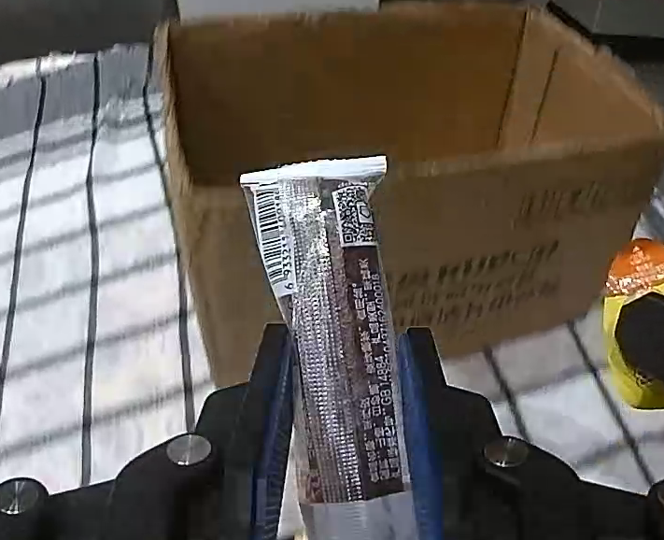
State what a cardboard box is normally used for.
Storing or shipping items.
How much distance lies between the surface at 538,230 and the brown snack bar at 340,340, point to point? Measure in inches. Number only.
6.7
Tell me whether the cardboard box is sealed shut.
No, the cardboard box is open at the top.
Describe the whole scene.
A black gripper with blue inner pads holds a long, narrow wrapped package with a barcode and printed text. Behind it, an open brown cardboard box sits on a white cloth with dark stripes. A yellow and orange package with a dark patch is partly visible at the right edge.
From this vantage point, how far off is the brown snack bar at 340,340? Measure in inches. Number only.
4.5
